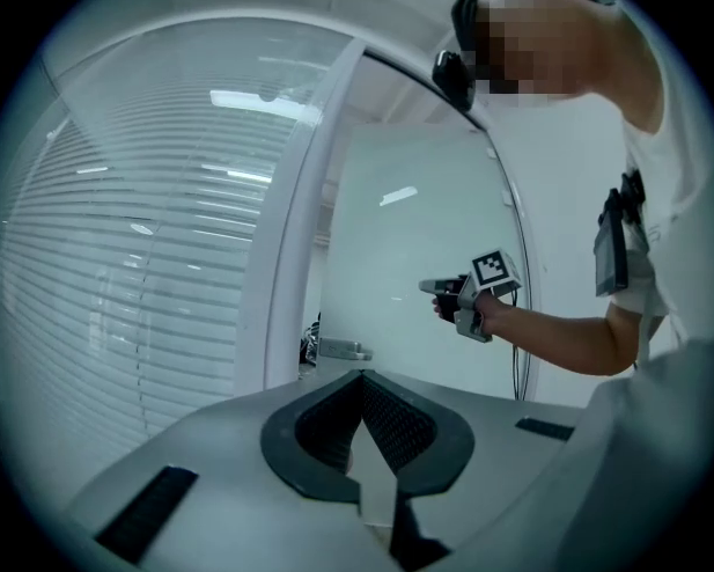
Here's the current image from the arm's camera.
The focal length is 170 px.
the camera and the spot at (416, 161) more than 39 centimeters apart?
yep
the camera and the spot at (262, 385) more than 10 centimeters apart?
yep
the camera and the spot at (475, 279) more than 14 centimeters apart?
yep
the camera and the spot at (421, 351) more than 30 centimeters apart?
yep
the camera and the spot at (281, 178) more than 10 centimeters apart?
yep
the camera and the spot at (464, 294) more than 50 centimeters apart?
nope
